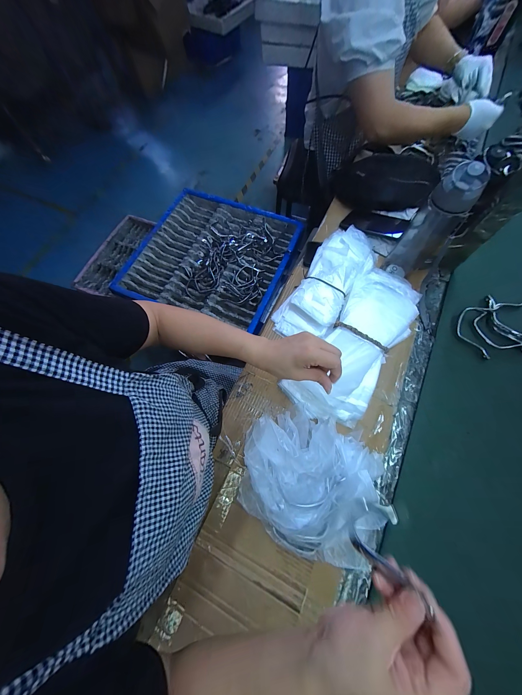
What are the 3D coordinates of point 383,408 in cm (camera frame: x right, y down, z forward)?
(25.0, 12.4, 46.7)

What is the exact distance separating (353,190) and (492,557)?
849 millimetres

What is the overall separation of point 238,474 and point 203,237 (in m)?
0.85

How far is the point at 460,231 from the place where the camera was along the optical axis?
0.47 m

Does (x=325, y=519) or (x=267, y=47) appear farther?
(x=267, y=47)

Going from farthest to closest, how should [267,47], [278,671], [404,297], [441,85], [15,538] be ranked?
1. [267,47]
2. [441,85]
3. [404,297]
4. [278,671]
5. [15,538]

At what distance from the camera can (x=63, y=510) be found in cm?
17.7

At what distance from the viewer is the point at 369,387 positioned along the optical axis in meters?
0.44

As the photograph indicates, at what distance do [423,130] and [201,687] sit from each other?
3.565ft

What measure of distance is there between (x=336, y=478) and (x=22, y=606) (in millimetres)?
364

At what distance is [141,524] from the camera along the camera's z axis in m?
0.21

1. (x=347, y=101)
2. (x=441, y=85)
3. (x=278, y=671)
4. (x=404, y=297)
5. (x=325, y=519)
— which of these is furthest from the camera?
(x=441, y=85)

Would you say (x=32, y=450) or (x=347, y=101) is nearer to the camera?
(x=32, y=450)

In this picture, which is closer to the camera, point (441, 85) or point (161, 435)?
point (161, 435)

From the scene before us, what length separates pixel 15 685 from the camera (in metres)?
0.13

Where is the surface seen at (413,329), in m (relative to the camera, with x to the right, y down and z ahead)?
(0.341, -0.041, 0.512)

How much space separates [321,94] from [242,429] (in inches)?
36.71

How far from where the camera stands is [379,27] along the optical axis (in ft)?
1.58

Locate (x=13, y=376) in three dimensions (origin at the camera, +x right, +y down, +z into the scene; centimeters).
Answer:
(-18.7, 2.2, 17.3)

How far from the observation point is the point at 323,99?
2.170 feet

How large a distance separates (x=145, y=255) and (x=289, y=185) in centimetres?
68.6

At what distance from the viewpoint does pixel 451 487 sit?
1.617ft

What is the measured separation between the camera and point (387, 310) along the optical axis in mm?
477
